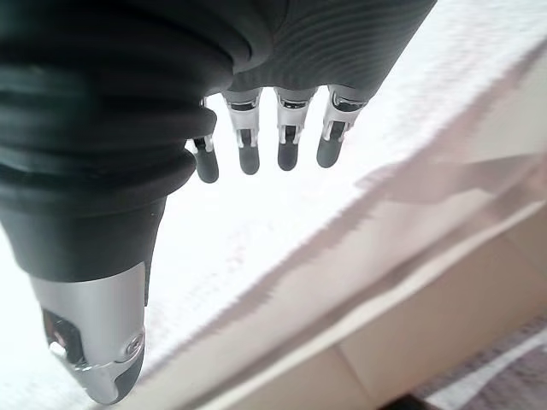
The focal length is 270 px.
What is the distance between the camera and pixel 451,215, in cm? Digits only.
29.7
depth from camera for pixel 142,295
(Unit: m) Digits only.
0.071
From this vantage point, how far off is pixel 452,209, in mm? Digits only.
294
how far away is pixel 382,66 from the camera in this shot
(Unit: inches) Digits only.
3.7
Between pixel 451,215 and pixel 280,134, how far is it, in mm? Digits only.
249
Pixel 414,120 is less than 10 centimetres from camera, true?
No
